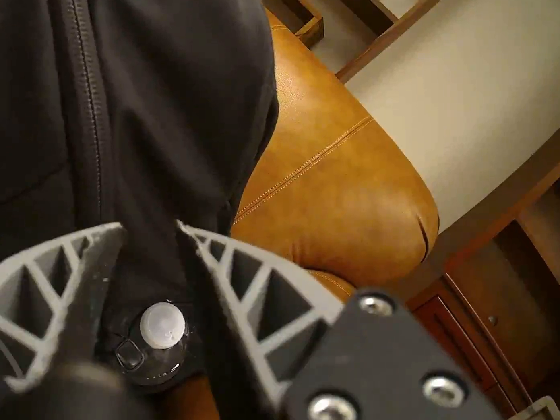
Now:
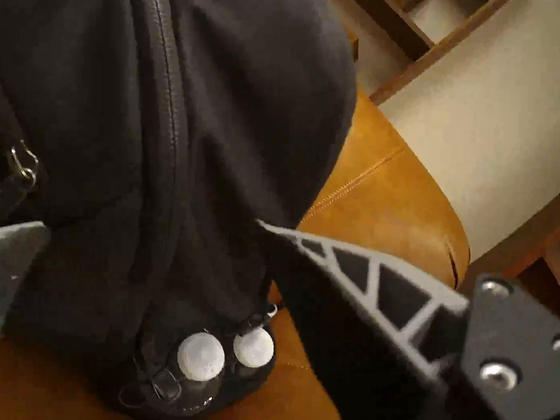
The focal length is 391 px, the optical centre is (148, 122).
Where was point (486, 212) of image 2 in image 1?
[459, 177]
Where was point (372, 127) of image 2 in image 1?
[338, 101]
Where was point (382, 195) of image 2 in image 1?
[348, 166]
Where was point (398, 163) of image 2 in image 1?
[362, 134]
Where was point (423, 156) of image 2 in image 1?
[392, 128]
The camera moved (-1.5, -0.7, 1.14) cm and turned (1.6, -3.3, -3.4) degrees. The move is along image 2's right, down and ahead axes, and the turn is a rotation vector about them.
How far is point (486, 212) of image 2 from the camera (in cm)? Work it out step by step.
Same point in image 1: (459, 177)
Lens distortion: too large to triangulate
Estimated depth ≈ 138.0 cm
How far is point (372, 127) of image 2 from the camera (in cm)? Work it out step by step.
Same point in image 1: (338, 101)
Lens distortion: too large to triangulate
Estimated depth ≈ 75.5 cm
